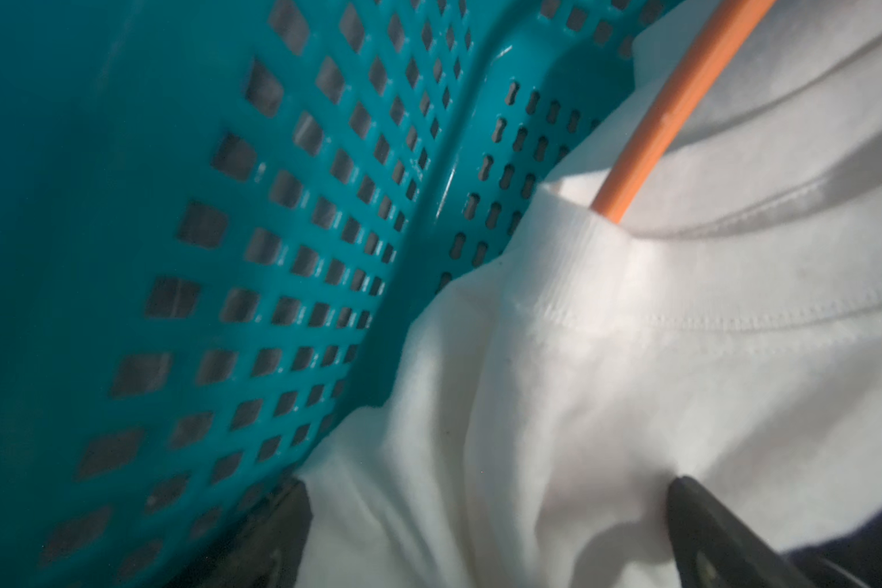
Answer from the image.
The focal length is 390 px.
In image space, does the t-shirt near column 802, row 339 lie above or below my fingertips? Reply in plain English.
In the image, the t-shirt near column 802, row 339 is above the fingertips.
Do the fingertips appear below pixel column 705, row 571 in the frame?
No.
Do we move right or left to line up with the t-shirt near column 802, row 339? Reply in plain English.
From what I can see, right.
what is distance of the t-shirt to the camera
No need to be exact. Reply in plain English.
About 84 mm from the camera.
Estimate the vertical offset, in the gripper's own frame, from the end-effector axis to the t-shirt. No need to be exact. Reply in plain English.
A correction of 39 mm up.
